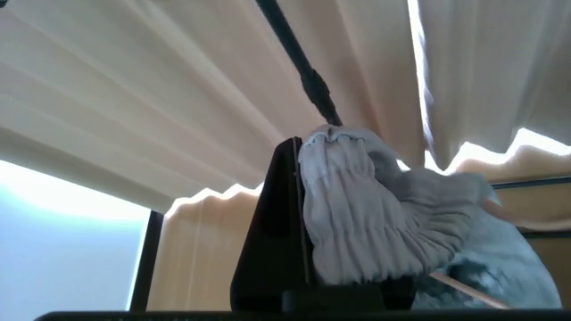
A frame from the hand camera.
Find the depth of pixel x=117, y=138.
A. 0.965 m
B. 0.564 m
A
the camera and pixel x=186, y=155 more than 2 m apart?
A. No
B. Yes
A
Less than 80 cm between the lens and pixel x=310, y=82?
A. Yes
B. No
A
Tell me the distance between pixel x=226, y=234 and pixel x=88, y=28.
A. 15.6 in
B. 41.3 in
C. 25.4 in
B
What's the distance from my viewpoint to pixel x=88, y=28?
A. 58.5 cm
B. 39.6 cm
A
